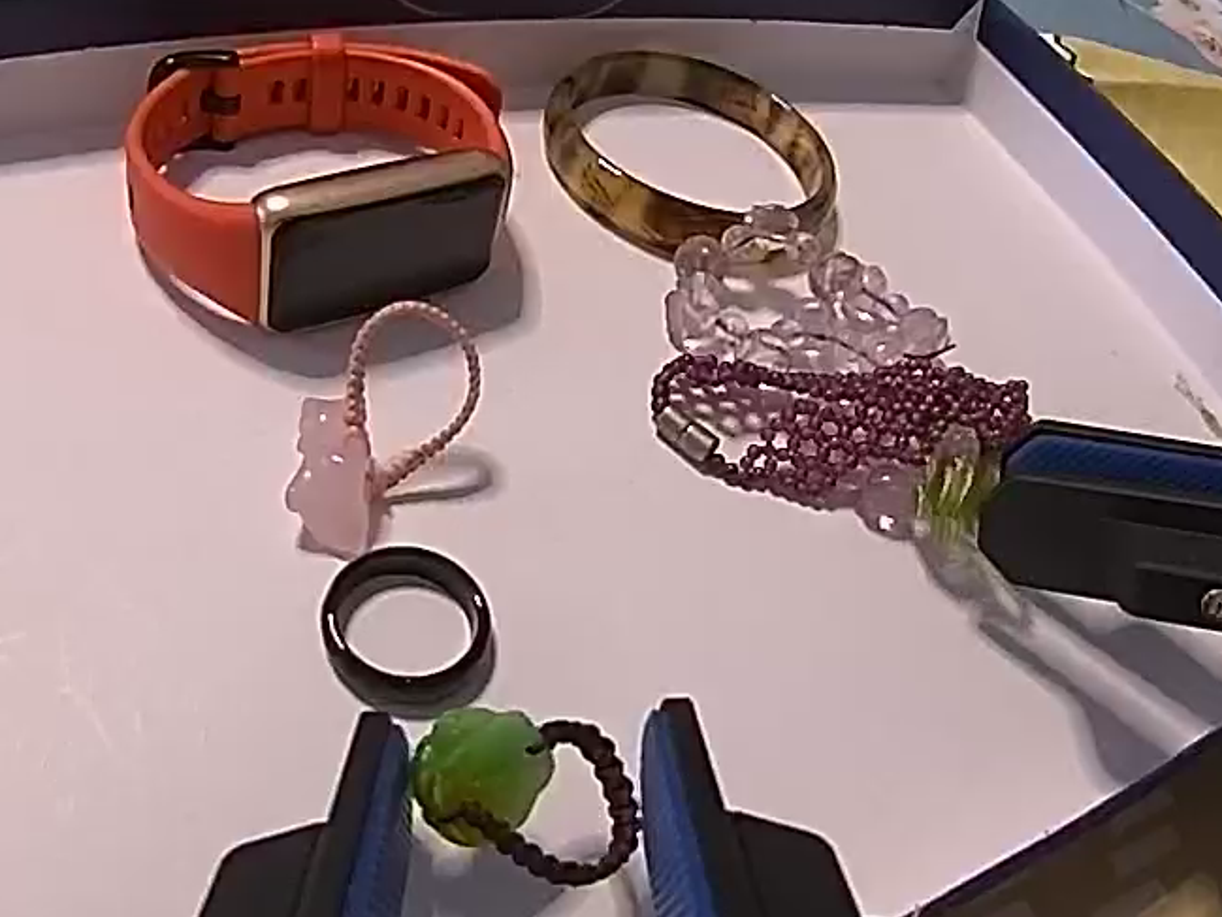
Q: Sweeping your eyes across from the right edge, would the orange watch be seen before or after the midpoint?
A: after
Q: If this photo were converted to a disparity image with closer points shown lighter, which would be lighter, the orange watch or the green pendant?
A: the green pendant
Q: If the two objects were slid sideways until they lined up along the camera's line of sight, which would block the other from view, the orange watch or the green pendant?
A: the green pendant
